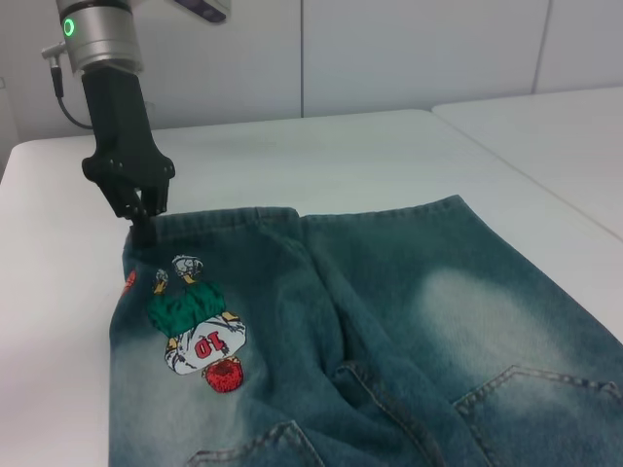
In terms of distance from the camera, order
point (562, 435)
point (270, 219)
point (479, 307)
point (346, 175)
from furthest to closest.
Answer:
point (346, 175) > point (270, 219) > point (479, 307) > point (562, 435)

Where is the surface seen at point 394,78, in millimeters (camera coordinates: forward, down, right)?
(851, -226, 110)

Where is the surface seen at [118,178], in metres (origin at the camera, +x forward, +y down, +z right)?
(0.454, -0.043, -0.153)

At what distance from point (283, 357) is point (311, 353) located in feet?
0.064

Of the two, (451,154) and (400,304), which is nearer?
(400,304)

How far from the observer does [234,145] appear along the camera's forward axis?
753 mm

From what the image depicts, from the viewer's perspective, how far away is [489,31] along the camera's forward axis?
851 mm

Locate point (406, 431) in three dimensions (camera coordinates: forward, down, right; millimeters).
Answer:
(347, 115, 52)

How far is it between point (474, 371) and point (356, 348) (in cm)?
8.0

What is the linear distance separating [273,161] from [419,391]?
41.0 centimetres

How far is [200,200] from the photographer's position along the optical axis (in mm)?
618

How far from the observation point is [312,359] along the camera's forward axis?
1.300 ft

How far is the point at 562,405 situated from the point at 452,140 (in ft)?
1.503

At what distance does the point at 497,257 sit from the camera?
51.6 centimetres

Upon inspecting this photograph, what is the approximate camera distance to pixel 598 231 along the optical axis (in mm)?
559

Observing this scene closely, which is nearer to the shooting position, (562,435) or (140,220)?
(562,435)

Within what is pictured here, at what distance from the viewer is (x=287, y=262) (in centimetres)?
49.1

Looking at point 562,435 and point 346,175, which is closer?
point 562,435

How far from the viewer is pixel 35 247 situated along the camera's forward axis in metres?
0.539

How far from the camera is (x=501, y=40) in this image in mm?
863

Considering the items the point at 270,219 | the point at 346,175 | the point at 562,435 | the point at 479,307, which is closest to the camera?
the point at 562,435

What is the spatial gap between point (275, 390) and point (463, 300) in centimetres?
17.2

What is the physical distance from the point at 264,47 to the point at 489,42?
330 millimetres
